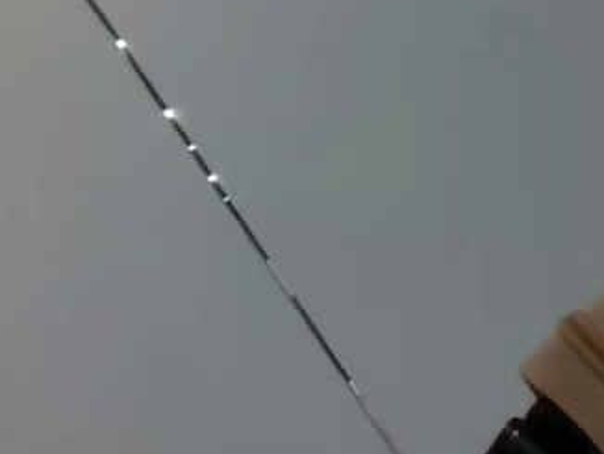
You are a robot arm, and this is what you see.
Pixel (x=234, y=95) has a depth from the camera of seventy-eight centimetres.
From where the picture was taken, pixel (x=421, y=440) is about seventy-six centimetres away.
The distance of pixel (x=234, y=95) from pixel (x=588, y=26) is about twenty-six centimetres.
